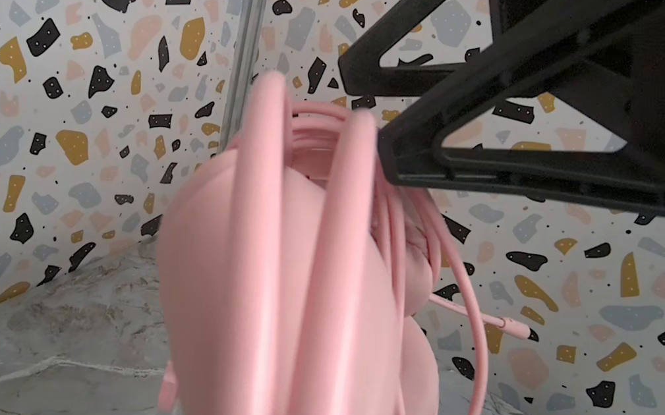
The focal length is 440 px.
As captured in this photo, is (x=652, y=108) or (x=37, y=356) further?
(x=37, y=356)

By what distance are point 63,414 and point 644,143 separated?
0.537m

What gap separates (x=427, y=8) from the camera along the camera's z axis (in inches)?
6.46

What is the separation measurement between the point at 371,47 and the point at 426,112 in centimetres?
6.2

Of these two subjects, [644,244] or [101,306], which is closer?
[101,306]

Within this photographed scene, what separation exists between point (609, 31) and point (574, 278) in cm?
66.9

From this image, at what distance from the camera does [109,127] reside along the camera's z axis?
610 mm

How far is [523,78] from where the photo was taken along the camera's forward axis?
0.360 feet

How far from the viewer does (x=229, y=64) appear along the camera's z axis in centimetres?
79.8

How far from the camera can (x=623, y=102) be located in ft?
0.458

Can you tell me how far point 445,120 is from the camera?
0.118 meters

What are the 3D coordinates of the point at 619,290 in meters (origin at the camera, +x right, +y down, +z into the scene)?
(0.377, 0.103, 0.680)

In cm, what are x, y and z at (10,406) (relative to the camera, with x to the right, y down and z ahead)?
(-34.5, 20.0, 42.6)

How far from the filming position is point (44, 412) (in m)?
0.437

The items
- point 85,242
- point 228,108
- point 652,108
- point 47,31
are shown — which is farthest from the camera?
point 228,108

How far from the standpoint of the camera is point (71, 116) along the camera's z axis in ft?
1.796

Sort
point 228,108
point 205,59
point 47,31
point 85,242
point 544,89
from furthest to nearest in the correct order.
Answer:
point 228,108, point 205,59, point 85,242, point 47,31, point 544,89

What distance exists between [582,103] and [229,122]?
2.533ft

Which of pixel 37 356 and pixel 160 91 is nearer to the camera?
pixel 37 356

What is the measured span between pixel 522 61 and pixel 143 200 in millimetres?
732

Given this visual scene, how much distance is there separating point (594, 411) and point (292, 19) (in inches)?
28.91

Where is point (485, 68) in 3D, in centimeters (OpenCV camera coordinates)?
(3.4, -3.0, 10.9)

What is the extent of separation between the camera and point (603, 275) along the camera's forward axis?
2.245 ft
